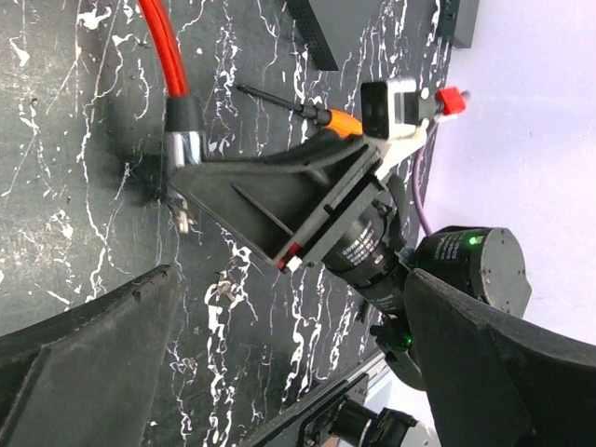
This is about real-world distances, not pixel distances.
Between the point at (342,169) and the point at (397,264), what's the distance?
Close to 8.6 cm.
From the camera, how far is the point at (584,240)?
I'd estimate 66.5 cm.
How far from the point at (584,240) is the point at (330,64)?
It's about 54.5 cm.
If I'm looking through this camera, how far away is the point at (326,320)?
Its depth is about 57.0 cm.
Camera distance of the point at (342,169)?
Looks like 25.1 cm.
